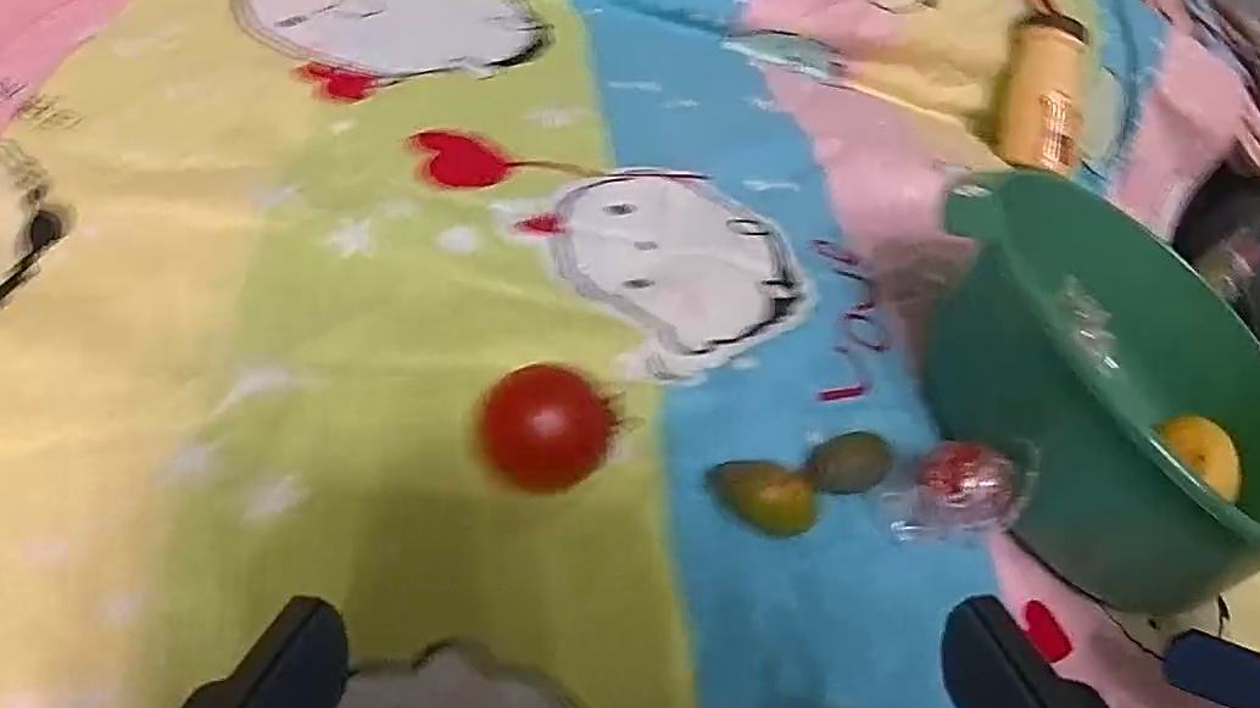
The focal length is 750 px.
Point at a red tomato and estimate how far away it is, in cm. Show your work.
Pixel: (547, 425)
Endpoints: (498, 381), (590, 473)
Span in the image = sqrt((590 - 498)**2 + (473 - 381)**2) = 130 px
Physical span ~ 3.2 cm
Distance from the camera = focal length * physical span / span in the image = 750 * 3.2 / 130 = 18.5 cm
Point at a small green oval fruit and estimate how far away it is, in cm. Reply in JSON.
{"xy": [846, 463], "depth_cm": 22.3}
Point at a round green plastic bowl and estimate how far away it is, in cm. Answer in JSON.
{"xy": [1116, 513], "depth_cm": 20.3}
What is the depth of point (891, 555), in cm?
21.9
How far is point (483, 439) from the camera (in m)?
0.180
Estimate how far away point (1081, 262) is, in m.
0.332
